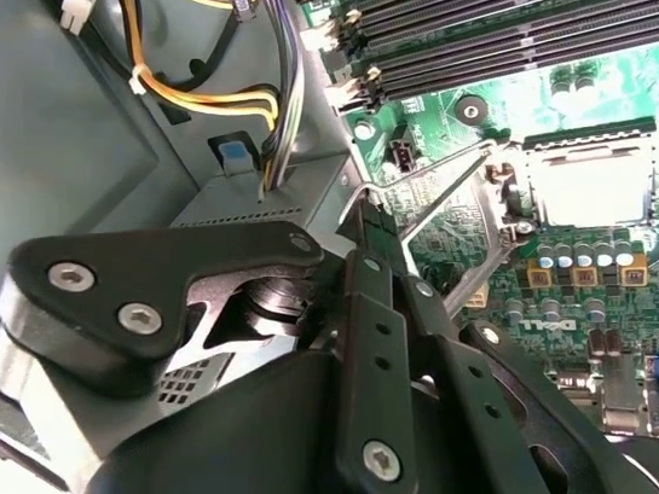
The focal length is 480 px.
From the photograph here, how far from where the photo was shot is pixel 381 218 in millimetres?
153

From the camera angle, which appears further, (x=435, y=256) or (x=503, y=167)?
(x=435, y=256)

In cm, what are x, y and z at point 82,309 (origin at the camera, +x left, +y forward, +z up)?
(3.6, 7.0, -0.9)

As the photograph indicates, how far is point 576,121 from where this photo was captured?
0.164 meters

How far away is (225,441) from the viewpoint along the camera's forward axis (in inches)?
2.47

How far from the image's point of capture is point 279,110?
18.5 centimetres

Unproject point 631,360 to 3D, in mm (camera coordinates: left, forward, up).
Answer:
(-146, 224, -55)

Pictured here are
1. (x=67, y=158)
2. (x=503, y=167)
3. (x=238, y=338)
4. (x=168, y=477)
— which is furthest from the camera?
(x=67, y=158)

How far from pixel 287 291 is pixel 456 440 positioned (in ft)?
0.164

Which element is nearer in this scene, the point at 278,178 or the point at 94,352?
the point at 94,352

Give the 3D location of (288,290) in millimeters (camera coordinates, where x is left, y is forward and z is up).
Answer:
(9, 112, -10)

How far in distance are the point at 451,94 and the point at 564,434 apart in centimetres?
12.3

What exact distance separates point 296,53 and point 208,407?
143 millimetres

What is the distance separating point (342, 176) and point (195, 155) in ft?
0.290

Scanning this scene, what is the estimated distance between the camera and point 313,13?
0.561 feet

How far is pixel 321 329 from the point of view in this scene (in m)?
0.110

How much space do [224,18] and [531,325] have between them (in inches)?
7.92

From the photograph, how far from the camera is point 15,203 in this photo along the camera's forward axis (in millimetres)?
184

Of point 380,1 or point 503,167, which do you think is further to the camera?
point 503,167

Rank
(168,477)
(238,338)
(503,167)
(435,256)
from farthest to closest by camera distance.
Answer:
(435,256)
(503,167)
(238,338)
(168,477)

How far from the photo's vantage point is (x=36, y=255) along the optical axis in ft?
0.244

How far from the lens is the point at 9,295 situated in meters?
0.069
